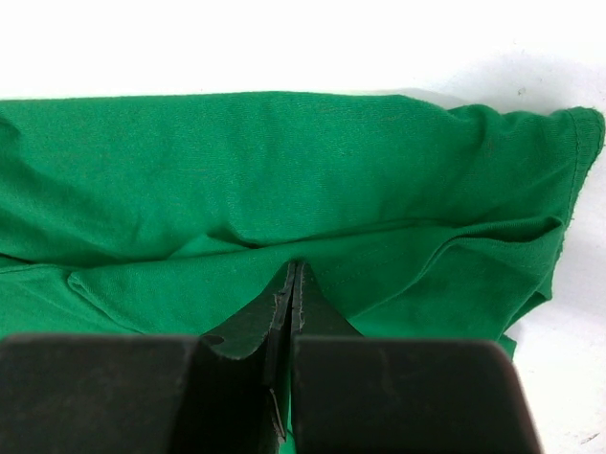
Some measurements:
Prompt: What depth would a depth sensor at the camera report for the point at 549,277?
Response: about 14.7 cm

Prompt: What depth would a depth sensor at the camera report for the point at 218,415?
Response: about 4.3 cm

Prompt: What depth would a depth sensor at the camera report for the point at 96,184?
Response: about 16.2 cm

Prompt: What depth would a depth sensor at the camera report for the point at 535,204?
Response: about 12.3 cm

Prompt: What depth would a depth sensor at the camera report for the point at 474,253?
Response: about 13.6 cm

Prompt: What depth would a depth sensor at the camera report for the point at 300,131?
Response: about 14.3 cm

